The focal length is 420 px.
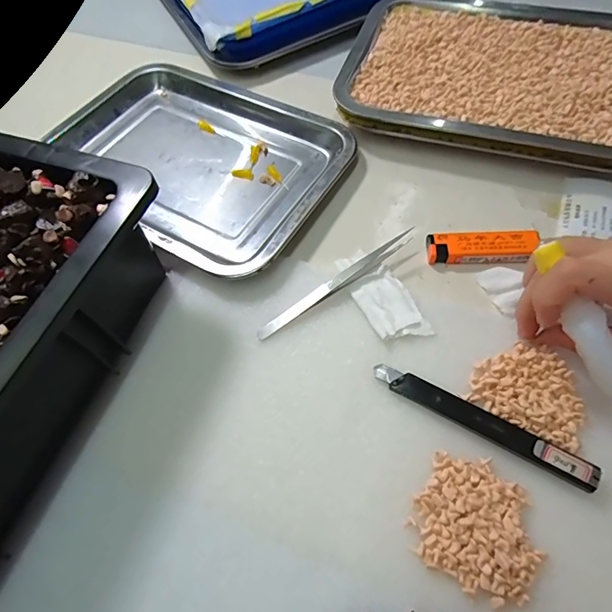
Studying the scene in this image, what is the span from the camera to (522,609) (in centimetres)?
20.9

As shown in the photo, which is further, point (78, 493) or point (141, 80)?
point (141, 80)

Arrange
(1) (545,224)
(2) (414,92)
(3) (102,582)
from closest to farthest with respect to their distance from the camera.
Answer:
1. (3) (102,582)
2. (1) (545,224)
3. (2) (414,92)

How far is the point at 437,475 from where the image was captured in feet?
0.784

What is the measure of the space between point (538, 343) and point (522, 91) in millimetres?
225

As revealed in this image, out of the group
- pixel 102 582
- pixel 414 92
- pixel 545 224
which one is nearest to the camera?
pixel 102 582

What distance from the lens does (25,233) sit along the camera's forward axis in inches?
10.38

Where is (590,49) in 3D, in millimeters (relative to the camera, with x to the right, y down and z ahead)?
(258, -232, 379)

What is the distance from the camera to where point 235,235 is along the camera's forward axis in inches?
13.38

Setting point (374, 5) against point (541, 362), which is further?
point (374, 5)

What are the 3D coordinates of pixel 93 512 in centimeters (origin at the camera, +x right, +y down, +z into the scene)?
(-13.4, 13.0, 26.5)

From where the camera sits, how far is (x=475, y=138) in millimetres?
339

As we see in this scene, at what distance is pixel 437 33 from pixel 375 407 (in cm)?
36.0

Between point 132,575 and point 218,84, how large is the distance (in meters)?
0.415

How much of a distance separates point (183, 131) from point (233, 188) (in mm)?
97

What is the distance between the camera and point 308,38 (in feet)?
1.402

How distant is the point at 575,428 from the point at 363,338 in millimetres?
137

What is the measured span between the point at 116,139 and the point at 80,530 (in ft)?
1.101

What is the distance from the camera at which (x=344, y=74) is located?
383 millimetres

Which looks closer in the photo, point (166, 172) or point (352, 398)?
point (352, 398)

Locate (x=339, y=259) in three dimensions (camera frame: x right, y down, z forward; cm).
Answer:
(2.5, -3.6, 32.1)

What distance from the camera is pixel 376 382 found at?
274 millimetres

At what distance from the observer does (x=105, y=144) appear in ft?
1.325
